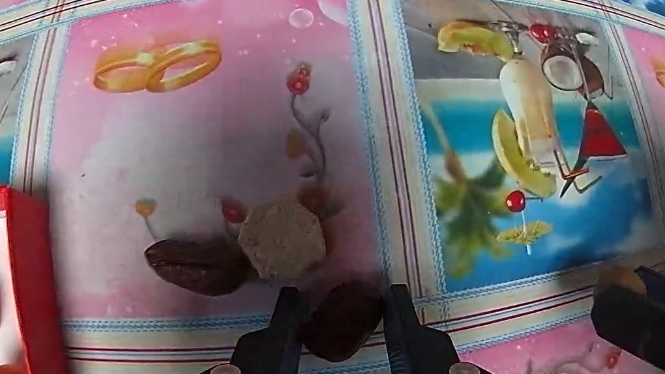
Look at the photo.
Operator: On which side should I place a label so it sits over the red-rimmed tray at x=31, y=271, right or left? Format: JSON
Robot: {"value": "left"}
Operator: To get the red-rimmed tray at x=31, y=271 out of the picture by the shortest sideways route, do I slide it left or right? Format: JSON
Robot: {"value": "left"}
